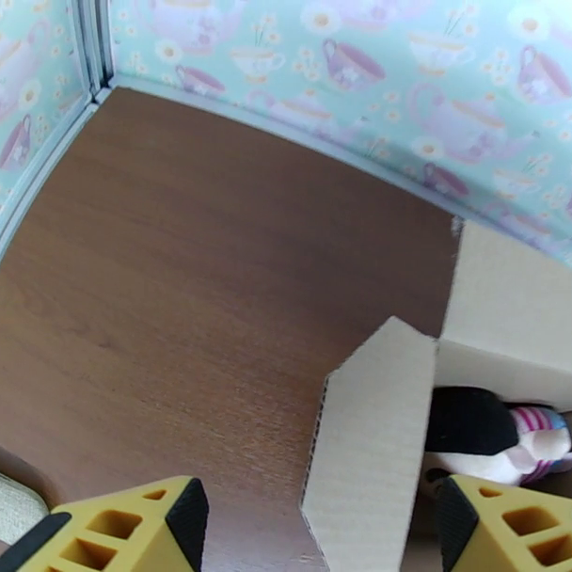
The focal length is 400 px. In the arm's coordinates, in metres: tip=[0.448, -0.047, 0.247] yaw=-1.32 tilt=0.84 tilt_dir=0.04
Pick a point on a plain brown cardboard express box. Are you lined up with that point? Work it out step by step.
Plain brown cardboard express box: pixel (532, 332)
Going straight down, the gripper lands at: (258, 448)
Offset right in the picture ≈ 0.143 m
Offset up in the picture ≈ 0.067 m
Picture right, in the arm's axes = (cos(yaw), sin(yaw)) = (cos(-1.32), sin(-1.32)) = (0.248, -0.969)
Picture up, in the arm's axes = (-sin(yaw), cos(yaw)) = (0.969, 0.248)
Move = offset right × picture right + offset up × picture up = 0.143 × (0.248, -0.969) + 0.067 × (0.969, 0.248) = (0.100, -0.122) m
Goal = tip + move = (0.448, -0.047) + (0.100, -0.122) = (0.548, -0.169) m
Length of the move = √(0.100² + (-0.122)²) = 0.158 m
Lined up (within 0.02 m)? 0.158 ≥ 0.02, so no
